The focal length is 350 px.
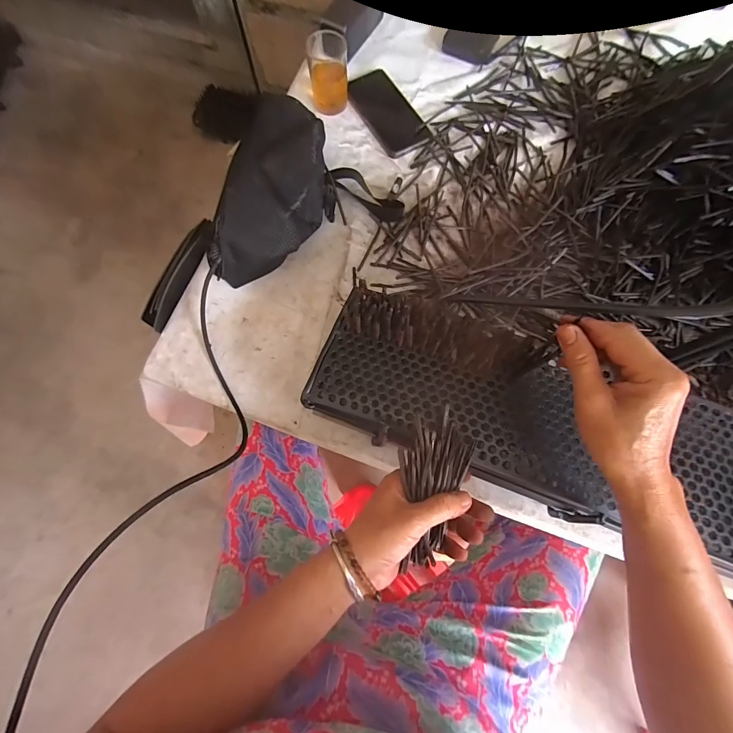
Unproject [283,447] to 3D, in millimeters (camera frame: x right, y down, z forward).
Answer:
(-119, 115, 503)

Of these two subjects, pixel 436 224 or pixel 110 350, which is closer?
pixel 436 224

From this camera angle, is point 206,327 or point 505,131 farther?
point 505,131

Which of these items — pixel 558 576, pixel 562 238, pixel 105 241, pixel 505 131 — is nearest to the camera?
pixel 558 576

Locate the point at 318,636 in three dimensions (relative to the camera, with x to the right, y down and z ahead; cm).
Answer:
(-3.8, 21.3, 27.8)

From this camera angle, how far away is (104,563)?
907mm

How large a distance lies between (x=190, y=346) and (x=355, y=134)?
411mm

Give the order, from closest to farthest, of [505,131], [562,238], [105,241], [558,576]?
[558,576] < [562,238] < [505,131] < [105,241]

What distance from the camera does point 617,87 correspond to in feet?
1.828

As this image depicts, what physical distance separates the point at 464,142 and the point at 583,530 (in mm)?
551

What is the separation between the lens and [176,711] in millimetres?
245

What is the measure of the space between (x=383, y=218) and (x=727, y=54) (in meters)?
0.468

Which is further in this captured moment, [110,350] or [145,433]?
[110,350]

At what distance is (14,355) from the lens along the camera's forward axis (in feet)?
3.721

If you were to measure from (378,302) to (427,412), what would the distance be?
0.387ft

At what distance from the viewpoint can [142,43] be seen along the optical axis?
131.0 cm

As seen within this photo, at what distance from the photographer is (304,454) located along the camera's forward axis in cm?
51.6

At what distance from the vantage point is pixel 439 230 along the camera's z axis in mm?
500

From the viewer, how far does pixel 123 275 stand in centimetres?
135.4

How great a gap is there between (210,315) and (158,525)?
0.783 m

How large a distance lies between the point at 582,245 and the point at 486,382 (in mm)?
266

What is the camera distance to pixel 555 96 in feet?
1.838

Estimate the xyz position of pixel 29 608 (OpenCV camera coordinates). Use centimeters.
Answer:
(-87.3, 62.6, 91.1)
